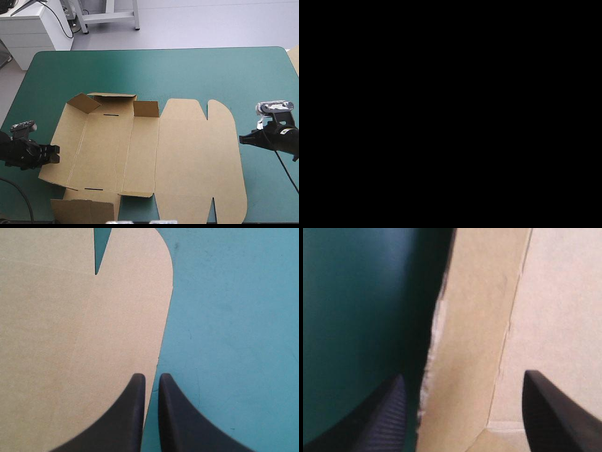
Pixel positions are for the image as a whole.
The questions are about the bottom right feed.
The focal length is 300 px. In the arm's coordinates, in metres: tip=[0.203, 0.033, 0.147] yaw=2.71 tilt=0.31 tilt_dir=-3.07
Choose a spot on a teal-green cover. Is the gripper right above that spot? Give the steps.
Teal-green cover: at (328, 275)
Where the gripper would land: (450, 372)
Gap right in the picture ≈ -0.055 m
Gap up in the picture ≈ 0.044 m
Picture right, in the arm's axes = (cos(yaw), sin(yaw)) = (cos(2.71), sin(2.71)) = (-0.908, 0.418)
Picture up, in the arm's axes = (-sin(yaw), cos(yaw)) = (-0.418, -0.908)
Move = gap right × picture right + gap up × picture up = -0.055 × (-0.908, 0.418) + 0.044 × (-0.418, -0.908) = (0.032, -0.063) m
Goal = tip + move = (0.203, 0.033) + (0.032, -0.063) = (0.235, -0.030) m
Length of the move = √(0.032² + (-0.063)²) = 0.071 m
Lined up (within 0.02 m)? 0.071 ≥ 0.02, so no
